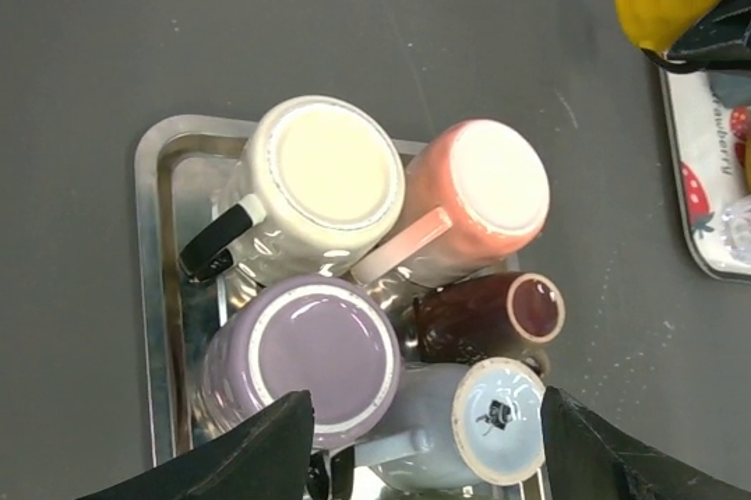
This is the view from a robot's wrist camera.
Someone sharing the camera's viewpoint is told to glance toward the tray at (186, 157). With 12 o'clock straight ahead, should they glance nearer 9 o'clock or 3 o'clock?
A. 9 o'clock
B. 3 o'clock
A
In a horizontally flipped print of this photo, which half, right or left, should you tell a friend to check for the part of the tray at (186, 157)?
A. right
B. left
A
